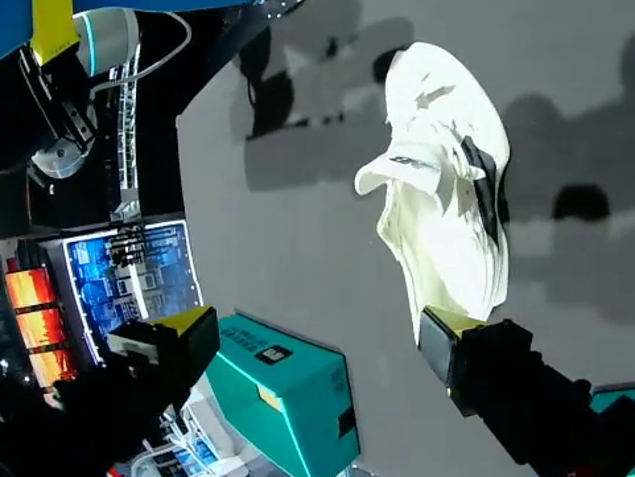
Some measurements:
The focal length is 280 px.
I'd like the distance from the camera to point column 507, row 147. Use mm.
approx. 215 millimetres
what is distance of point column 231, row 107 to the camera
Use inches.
approx. 21.5 inches
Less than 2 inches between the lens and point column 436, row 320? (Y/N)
N
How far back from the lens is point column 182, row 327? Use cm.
approx. 8.3 centimetres
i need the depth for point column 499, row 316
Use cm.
approx. 25.6 centimetres
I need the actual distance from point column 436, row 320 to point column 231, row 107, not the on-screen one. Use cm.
approx. 59.9 centimetres
